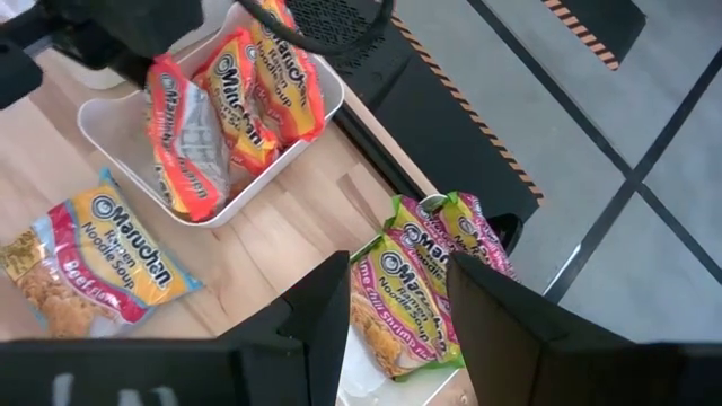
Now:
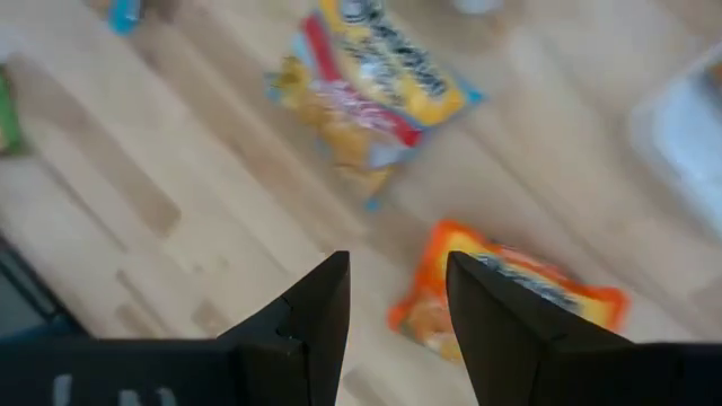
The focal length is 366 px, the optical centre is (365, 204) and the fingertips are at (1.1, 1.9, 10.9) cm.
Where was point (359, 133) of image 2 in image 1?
[83, 307]
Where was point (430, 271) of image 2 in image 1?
out of view
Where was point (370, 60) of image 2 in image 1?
[110, 248]
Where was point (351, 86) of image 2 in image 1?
[85, 266]
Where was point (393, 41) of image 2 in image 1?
[132, 237]
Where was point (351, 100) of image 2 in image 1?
[82, 278]
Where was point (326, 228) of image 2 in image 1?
out of view
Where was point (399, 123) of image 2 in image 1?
[126, 301]
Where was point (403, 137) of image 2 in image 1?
[127, 313]
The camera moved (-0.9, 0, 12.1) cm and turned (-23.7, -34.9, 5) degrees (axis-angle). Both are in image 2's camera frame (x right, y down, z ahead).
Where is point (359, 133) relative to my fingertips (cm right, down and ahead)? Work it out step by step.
Match in image 1: (83, 307)
Lens distortion: small, but the shift is too small to rely on once the turn is undone
Depth by eye ≈ 25.8 cm
Right of the camera = (x − centre x) × depth ÷ focal length = (359 − 365) × 25.8 ÷ 366 = -0.4 cm
Down from the camera = (y − centre y) × depth ÷ focal length = (133 − 204) × 25.8 ÷ 366 = -5.0 cm
From the fingertips = (right, down, depth) − fingertips = (-0.4, -5.0, 25.8) − (1.1, 1.9, 10.9) = (-1.5, -6.9, 14.9) cm
If I closed now, would that point be between the fingertips? no
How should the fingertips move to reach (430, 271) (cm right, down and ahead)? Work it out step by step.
Match in image 1: out of view, so can't triangulate
Depth by eye ≈ 26.7 cm
Right of the camera = (x − centre x) × depth ÷ focal length = (430 − 365) × 26.7 ÷ 366 = 4.7 cm
Down from the camera = (y − centre y) × depth ÷ focal length = (271 − 204) × 26.7 ÷ 366 = 4.9 cm
From the fingertips = (right, down, depth) − fingertips = (4.7, 4.9, 26.7) − (1.1, 1.9, 10.9) = (3.6, 3.0, 15.8) cm
If I closed now, would that point be between the fingertips? no
